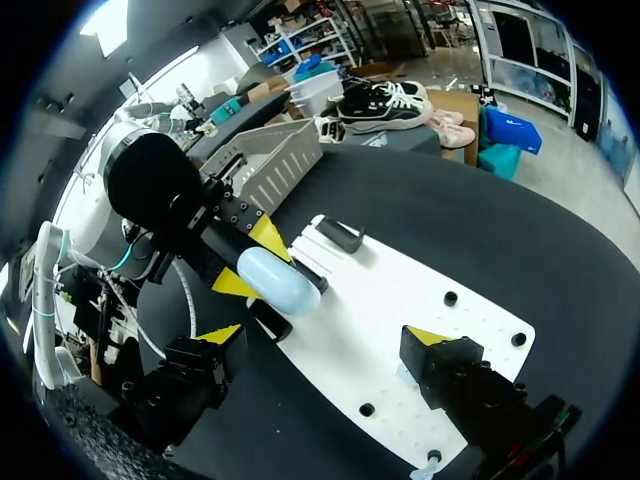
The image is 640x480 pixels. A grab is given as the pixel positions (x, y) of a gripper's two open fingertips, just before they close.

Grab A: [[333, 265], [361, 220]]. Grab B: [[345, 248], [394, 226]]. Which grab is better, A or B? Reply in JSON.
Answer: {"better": "A", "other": "slips"}

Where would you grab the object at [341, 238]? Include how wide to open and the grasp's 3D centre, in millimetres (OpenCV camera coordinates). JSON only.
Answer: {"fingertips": [[333, 255], [354, 226]], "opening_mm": 43, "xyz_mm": [23, -12, 240]}

